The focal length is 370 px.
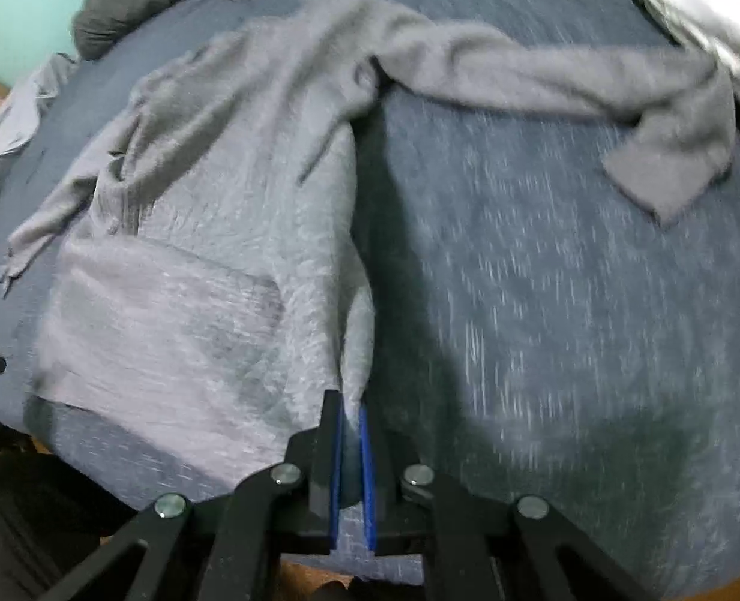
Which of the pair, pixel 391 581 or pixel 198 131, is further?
pixel 198 131

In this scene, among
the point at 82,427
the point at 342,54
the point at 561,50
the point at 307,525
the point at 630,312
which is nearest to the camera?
the point at 307,525

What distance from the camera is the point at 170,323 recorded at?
0.26m

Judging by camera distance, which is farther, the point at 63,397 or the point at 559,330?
the point at 63,397

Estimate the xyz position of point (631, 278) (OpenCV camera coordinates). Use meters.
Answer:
(0.160, -0.014, 0.185)

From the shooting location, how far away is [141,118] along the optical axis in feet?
1.26

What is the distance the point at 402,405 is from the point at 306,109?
281 millimetres

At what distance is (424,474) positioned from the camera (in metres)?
0.08

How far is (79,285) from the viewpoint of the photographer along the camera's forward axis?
0.34 metres

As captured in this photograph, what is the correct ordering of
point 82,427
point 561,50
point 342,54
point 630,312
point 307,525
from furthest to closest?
1. point 342,54
2. point 82,427
3. point 561,50
4. point 630,312
5. point 307,525

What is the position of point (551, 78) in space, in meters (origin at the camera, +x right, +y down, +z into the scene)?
(0.151, -0.182, 0.238)

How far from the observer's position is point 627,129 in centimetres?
22.3

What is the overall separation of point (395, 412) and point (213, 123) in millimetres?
362

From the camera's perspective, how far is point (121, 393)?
264 millimetres

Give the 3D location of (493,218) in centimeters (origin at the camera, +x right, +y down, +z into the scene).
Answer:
(8.2, -5.5, 23.4)

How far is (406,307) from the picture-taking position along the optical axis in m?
0.23

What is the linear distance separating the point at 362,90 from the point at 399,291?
0.21 meters

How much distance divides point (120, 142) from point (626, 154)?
1.965ft

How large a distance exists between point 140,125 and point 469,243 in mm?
445

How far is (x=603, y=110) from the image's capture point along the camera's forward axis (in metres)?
0.23

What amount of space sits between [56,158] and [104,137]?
0.32 metres

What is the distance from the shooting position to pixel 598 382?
171 millimetres

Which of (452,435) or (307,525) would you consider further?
(452,435)
